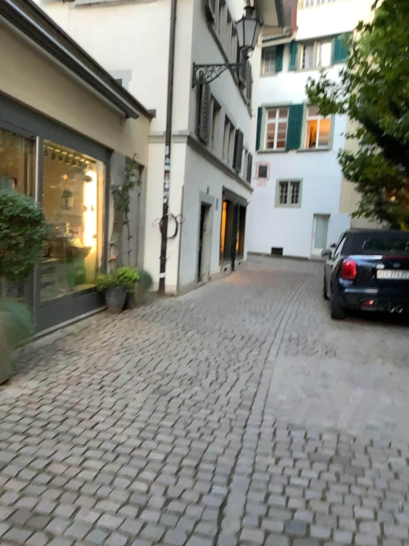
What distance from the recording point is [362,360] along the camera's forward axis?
14.8ft

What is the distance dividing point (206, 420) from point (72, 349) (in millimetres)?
1868

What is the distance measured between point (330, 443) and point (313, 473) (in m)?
0.39

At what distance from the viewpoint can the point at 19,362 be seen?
386cm

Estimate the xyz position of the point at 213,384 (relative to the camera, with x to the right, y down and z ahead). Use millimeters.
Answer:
(76, 955, 3725)

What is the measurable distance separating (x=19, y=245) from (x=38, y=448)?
162cm

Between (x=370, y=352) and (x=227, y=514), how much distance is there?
3.23 metres

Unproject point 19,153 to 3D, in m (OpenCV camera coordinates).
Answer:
(-1.79, -1.10, 4.42)

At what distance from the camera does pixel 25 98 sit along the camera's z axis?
4.28 m

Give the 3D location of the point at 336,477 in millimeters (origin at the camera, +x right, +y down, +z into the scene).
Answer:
(700, 1108, 2398)

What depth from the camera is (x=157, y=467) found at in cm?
241

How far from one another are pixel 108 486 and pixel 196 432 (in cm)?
76

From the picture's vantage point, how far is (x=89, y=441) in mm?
2617

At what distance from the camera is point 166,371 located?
12.9 ft

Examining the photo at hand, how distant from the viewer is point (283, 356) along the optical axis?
462cm

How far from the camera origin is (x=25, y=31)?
402 centimetres

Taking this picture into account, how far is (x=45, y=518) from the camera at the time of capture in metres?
1.95

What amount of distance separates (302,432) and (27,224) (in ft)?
8.12
